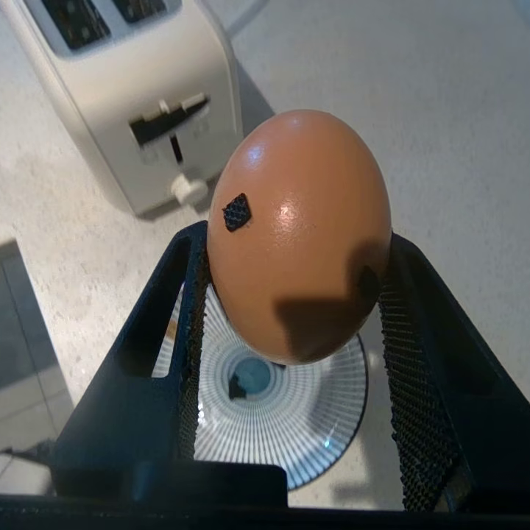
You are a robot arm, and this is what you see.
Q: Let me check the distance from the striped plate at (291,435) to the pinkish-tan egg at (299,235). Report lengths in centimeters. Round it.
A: About 32 cm, straight-line.
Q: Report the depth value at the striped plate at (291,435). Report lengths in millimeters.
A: About 374 mm from the camera.
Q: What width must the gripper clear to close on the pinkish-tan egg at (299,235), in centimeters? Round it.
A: Around 4 cm, I'd say.
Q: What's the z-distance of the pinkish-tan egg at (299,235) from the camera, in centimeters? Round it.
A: About 9 cm from the camera.
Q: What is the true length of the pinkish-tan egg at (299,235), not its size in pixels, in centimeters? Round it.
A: About 6 cm, I think.
